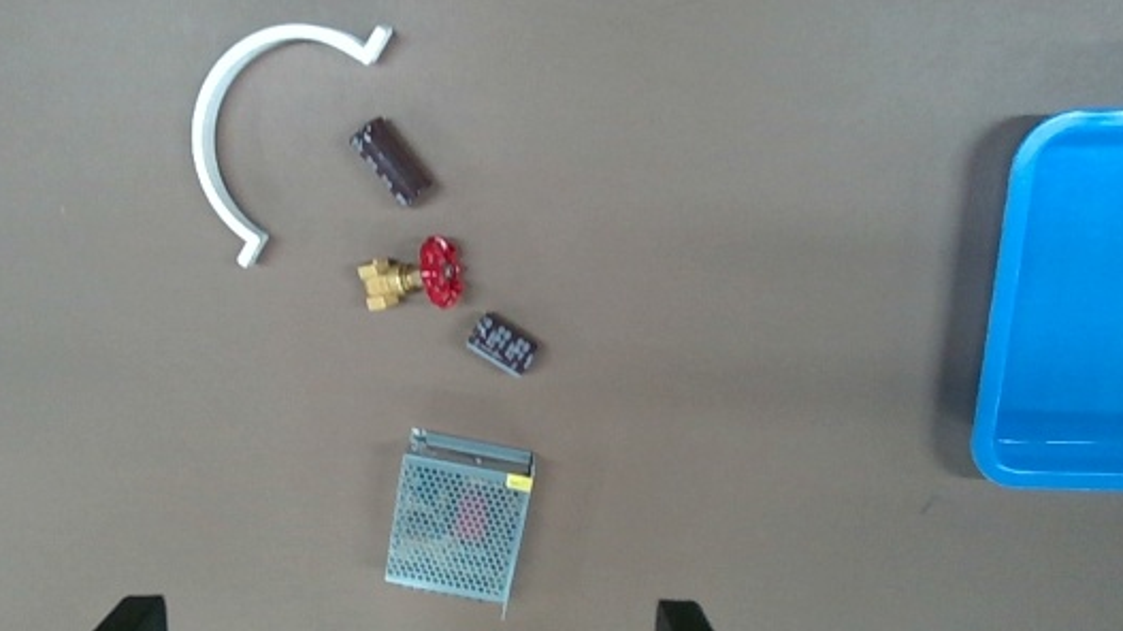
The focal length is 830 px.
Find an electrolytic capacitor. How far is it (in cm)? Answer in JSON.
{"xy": [395, 165], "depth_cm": 58.0}
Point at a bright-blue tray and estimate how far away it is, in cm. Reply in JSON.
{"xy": [1064, 455], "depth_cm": 60.1}
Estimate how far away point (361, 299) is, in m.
0.634
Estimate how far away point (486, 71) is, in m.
0.584
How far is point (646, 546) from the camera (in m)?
0.662
